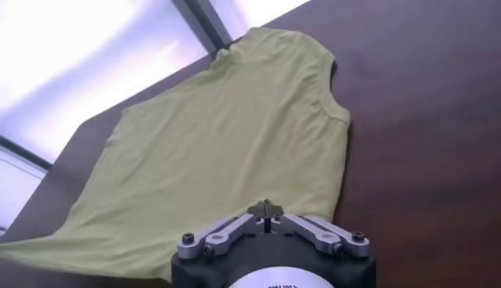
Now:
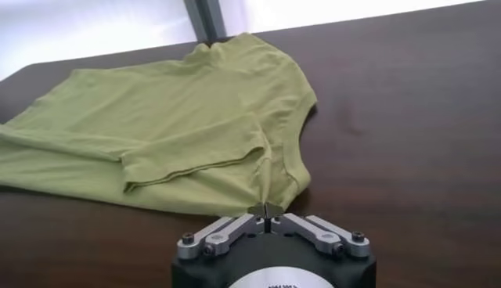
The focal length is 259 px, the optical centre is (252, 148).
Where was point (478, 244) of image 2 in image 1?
out of view
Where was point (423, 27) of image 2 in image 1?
out of view
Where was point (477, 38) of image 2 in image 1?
out of view
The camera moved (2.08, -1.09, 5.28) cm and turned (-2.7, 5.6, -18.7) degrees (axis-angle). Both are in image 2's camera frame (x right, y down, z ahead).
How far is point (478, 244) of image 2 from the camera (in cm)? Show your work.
Match in image 1: out of view, so can't triangulate
Estimated depth: about 19.5 cm
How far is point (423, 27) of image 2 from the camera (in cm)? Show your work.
Match in image 1: out of view, so can't triangulate
Estimated depth: about 46.3 cm
